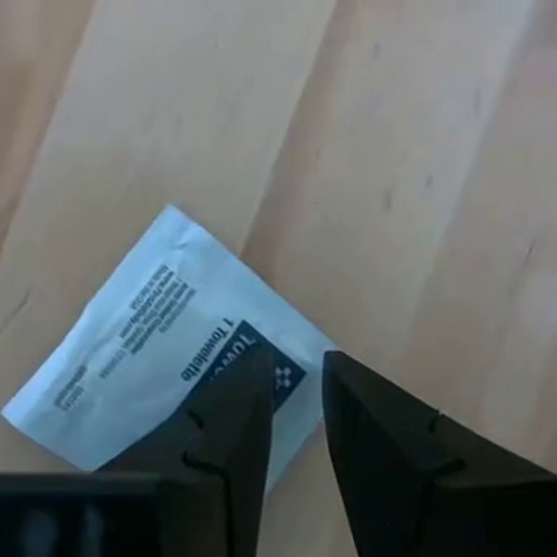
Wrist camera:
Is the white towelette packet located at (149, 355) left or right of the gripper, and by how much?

Left: 0.029 meters.

